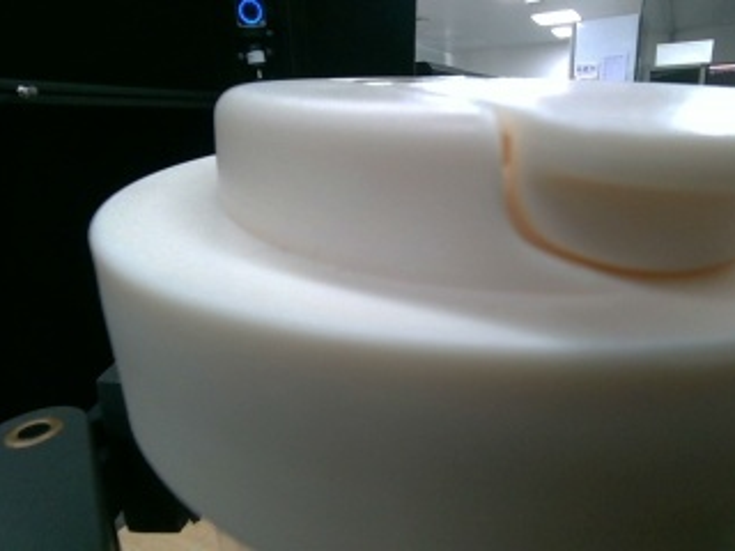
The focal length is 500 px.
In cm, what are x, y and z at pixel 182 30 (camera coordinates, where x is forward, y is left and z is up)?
(110.8, 39.7, 52.9)

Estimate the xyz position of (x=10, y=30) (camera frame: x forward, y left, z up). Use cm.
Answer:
(83.8, 56.5, 39.0)

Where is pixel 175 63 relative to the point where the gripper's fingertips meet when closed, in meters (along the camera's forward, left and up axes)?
(0.985, 0.425, 0.460)

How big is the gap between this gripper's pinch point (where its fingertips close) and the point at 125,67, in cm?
109.4

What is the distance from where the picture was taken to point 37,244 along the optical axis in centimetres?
90.6

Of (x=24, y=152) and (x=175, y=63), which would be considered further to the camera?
(x=175, y=63)

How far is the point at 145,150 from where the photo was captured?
3.465ft

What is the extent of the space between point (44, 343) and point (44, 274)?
0.405 feet

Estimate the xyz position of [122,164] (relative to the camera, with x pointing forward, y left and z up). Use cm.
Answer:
(102.0, 47.9, 21.9)

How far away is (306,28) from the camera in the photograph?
129.8 cm

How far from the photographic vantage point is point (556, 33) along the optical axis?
345.4 cm

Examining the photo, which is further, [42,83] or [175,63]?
[175,63]

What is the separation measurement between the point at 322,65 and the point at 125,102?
1.662ft

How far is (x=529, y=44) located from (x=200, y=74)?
10.129 feet

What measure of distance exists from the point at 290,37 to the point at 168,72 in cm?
34.6

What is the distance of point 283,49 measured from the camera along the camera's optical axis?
127.9cm

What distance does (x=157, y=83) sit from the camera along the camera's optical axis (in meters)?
1.060

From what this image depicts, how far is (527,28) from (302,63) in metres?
2.830

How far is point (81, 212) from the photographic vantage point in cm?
96.4

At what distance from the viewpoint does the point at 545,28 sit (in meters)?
3.465

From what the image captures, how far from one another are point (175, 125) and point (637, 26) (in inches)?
136.04

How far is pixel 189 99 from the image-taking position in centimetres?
111.6
